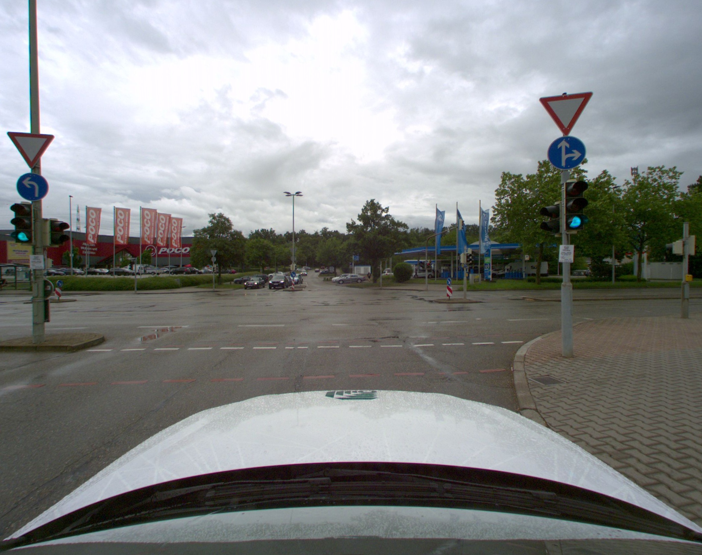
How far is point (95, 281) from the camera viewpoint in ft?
108

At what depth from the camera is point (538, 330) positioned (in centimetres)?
880

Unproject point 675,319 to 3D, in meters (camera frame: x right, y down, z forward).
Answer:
(9.85, 1.26, 9.70)

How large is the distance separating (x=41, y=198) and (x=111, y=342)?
3462mm

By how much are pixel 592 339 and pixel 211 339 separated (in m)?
8.77

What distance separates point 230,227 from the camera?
39.8 meters

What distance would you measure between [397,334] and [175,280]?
3725 cm

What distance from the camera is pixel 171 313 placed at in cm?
1350

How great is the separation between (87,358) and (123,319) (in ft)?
21.3

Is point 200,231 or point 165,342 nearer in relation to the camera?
point 165,342

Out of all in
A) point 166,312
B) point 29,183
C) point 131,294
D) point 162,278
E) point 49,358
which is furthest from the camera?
point 162,278

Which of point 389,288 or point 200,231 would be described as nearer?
point 389,288

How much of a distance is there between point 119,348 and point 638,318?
1429 centimetres

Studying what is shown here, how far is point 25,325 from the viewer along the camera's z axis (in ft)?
34.1

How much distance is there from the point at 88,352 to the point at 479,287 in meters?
30.3

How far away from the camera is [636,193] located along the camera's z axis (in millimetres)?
33416

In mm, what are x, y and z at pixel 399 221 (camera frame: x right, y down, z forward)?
(6327, -7322, 41237)

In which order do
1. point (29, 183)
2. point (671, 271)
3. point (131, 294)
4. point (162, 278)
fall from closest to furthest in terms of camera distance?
point (29, 183), point (131, 294), point (162, 278), point (671, 271)

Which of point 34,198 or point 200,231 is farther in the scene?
point 200,231

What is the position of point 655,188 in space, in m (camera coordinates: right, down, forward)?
(31.89, -9.27, 33.19)

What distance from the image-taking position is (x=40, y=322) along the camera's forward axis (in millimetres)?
11011

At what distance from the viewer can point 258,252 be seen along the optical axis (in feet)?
206

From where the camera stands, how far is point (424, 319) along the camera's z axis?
36.3ft
